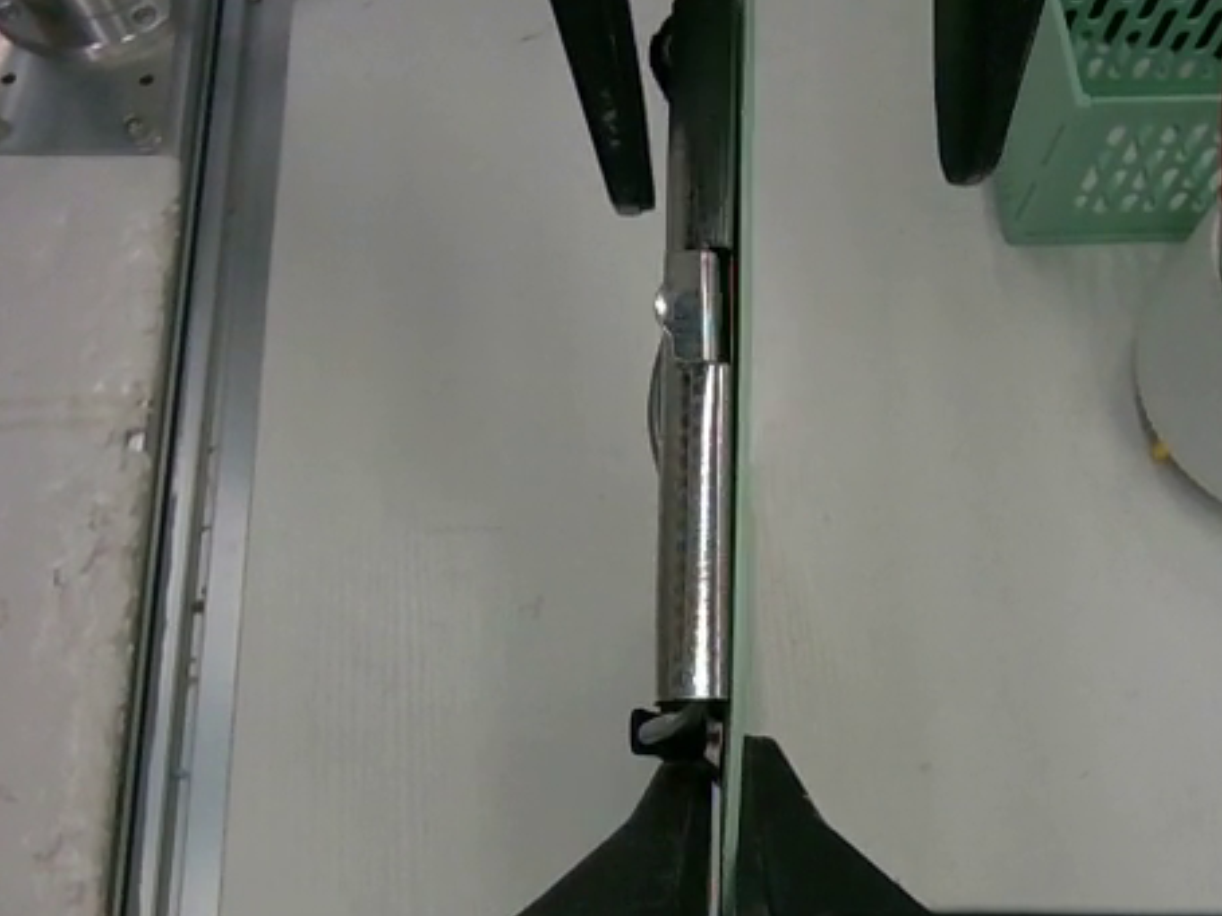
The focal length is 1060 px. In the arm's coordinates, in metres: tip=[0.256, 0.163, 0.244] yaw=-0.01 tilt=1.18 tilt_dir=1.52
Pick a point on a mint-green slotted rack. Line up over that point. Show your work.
Mint-green slotted rack: at (1113, 130)
Spot straight below the gripper: (716, 767)
Gap right in the picture ≈ 0.184 m
Gap up in the picture ≈ 0.302 m
Picture right, in the arm's axes = (cos(yaw), sin(yaw)) = (cos(-0.01), sin(-0.01)) = (1.000, -0.010)
Picture up, in the arm's axes = (-sin(yaw), cos(yaw)) = (0.010, 1.000)
Move = gap right * picture right + gap up * picture up = 0.184 * (1.000, -0.010) + 0.302 * (0.010, 1.000) = (0.187, 0.300) m
New position = tip + move = (0.256, 0.163) + (0.187, 0.300) = (0.443, 0.463) m
Length of the move = sqrt(0.187^2 + 0.300^2) = 0.354 m
Lined up before the move (within 0.02 m)? 0.354 >= 0.02, so no
